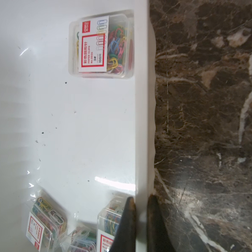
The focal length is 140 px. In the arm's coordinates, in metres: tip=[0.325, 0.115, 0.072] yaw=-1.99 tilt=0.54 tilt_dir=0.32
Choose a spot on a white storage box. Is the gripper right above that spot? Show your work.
White storage box: pixel (27, 98)
Where the gripper would land: (164, 171)
Offset right in the image ≈ -0.182 m
Offset up in the image ≈ 0.076 m
Image right, in the arm's axes = (cos(yaw), sin(yaw)) = (cos(-1.99), sin(-1.99)) = (-0.407, -0.913)
Image up, in the arm's axes = (-sin(yaw), cos(yaw)) = (0.913, -0.407)
Move = offset right · image right + offset up · image up = -0.182 · (-0.407, -0.913) + 0.076 · (0.913, -0.407) = (0.143, 0.135) m
Target = tip + move = (0.325, 0.115) + (0.143, 0.135) = (0.468, 0.250) m
Distance to move = √(0.143² + 0.135²) = 0.197 m
Lined up (within 0.02 m)? 0.197 ≥ 0.02, so no
